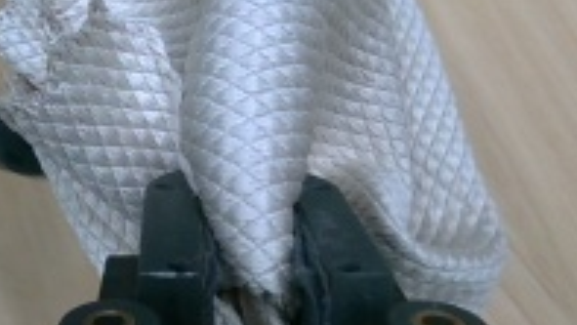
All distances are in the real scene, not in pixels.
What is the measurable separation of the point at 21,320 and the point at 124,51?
0.491 feet

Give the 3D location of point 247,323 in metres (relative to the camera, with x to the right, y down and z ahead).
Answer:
(-0.006, 0.023, 0.089)

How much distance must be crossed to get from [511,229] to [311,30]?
0.19 metres

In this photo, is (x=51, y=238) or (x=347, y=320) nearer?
(x=347, y=320)

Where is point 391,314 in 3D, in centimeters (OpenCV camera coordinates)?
(1.1, 1.7, 7.4)

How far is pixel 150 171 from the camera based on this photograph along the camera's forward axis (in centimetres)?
12.0

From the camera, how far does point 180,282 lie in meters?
0.07

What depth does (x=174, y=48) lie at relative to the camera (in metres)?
0.12

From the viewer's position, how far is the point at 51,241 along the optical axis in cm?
23.7

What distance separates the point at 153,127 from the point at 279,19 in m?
0.04

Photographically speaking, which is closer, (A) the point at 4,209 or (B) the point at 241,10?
(B) the point at 241,10

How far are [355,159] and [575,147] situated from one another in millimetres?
199

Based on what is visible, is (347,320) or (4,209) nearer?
(347,320)

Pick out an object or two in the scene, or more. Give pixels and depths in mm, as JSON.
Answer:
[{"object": "pale grey-white cloth", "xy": [253, 51], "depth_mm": 96}]

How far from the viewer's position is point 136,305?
0.233 feet

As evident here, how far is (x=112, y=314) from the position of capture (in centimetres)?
7.0

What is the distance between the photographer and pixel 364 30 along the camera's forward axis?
0.13 m

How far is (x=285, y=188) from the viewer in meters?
0.09
